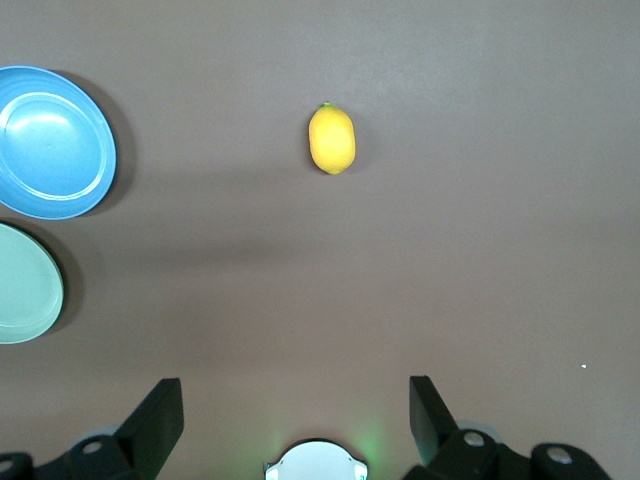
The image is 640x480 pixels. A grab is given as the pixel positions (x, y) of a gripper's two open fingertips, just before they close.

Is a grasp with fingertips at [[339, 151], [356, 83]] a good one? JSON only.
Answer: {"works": false, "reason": "finger_hits_object"}

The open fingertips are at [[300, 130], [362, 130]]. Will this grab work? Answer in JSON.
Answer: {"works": true}

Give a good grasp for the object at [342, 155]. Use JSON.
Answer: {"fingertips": [[301, 139], [361, 138]]}

